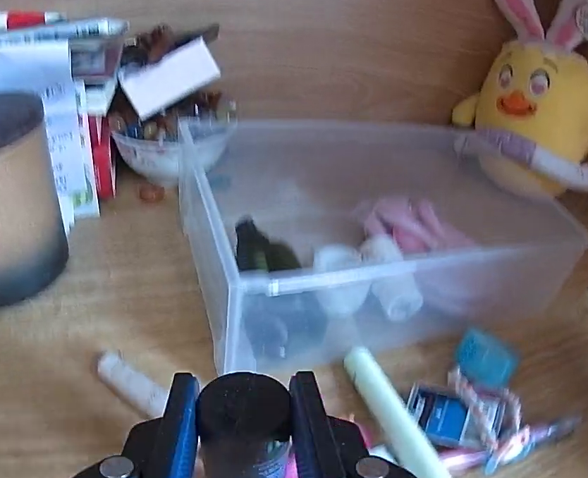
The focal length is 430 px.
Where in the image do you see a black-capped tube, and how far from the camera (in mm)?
[244, 443], 93 mm

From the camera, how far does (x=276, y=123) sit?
302 millimetres

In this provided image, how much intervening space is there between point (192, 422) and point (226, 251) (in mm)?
91

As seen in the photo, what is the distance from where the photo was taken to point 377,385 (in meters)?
0.207

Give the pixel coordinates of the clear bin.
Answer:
[492,273]

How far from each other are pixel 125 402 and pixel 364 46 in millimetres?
395

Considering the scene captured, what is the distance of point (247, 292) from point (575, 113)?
392mm

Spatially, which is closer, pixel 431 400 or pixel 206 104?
pixel 431 400

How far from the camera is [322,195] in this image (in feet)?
1.168

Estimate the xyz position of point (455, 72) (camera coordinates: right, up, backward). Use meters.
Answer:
(0.197, 0.201, -0.470)

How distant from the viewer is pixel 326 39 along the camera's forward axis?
0.402 m

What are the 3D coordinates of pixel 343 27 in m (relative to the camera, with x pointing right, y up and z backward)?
(0.054, 0.213, -0.399)

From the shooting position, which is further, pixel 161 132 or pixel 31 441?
pixel 161 132

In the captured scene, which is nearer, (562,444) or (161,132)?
(562,444)

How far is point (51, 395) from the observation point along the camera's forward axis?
186mm

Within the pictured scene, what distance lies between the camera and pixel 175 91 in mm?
311

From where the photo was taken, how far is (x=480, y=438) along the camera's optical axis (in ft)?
0.605

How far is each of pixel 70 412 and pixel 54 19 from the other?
0.301 meters

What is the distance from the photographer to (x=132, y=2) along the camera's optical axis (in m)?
0.320
